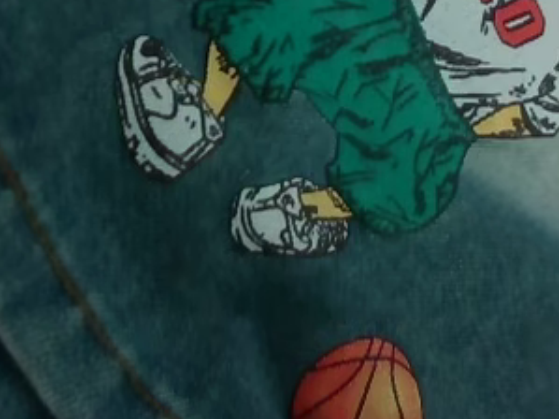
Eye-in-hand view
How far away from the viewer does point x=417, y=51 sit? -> Approximately 24.1cm.
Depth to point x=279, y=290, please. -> Approximately 19.8cm.
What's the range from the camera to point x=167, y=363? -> Approximately 18.3cm.
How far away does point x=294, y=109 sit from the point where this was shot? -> Approximately 21.2cm.
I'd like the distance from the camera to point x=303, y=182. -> Approximately 20.8cm.
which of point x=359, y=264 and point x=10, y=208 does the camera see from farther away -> Point x=359, y=264.
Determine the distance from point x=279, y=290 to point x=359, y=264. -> Approximately 2.0cm.
